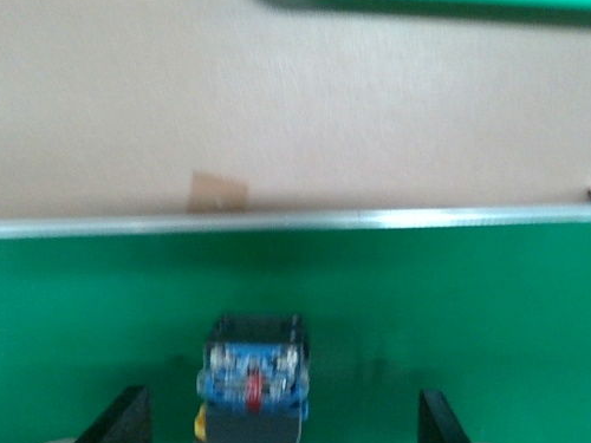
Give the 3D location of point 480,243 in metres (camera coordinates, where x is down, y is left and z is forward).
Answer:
(0.008, -0.067, 0.163)

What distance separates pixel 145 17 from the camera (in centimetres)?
22.3

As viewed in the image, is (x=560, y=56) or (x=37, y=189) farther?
(x=37, y=189)

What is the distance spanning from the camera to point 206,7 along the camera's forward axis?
221mm

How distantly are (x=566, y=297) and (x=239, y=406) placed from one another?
0.125 m

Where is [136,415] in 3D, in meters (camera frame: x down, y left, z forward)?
(0.059, 0.048, 0.140)

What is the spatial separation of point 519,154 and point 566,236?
0.077 metres

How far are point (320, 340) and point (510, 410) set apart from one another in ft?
0.264

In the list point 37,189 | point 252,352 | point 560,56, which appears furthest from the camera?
point 37,189

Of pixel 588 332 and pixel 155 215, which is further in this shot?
pixel 155 215

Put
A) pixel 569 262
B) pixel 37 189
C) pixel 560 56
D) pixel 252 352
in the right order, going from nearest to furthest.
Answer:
pixel 252 352 < pixel 569 262 < pixel 560 56 < pixel 37 189

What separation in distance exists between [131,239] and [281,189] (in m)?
0.087

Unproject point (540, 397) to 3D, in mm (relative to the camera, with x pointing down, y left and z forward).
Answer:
(69, -96, 172)

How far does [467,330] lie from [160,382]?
0.119 meters

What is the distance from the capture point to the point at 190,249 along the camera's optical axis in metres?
0.167

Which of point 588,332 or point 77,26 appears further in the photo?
point 77,26

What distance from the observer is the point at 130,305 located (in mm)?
171

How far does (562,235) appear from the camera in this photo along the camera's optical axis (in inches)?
6.35

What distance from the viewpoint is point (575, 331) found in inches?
6.58

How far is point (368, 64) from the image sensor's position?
0.728ft

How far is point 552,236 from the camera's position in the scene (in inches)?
6.36

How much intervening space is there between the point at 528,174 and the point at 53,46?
24.2cm

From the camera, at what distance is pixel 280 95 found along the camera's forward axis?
0.742 feet
